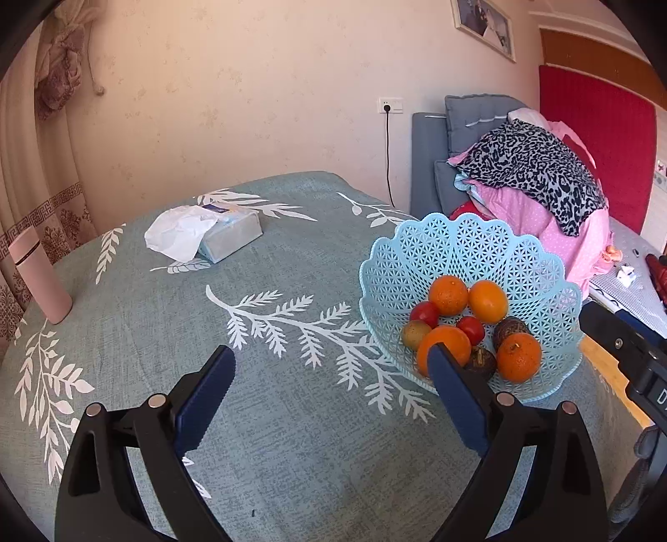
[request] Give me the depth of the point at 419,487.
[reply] About 11.8cm from the camera.
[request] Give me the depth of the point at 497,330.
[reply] About 18.9cm from the camera.
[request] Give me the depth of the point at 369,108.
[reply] About 111.4cm from the camera.
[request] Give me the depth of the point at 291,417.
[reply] About 16.9cm from the camera.
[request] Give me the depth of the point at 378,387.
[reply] About 18.6cm from the camera.
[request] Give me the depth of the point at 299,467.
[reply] About 13.8cm from the camera.
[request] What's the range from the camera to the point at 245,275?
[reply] 30.1cm or so.
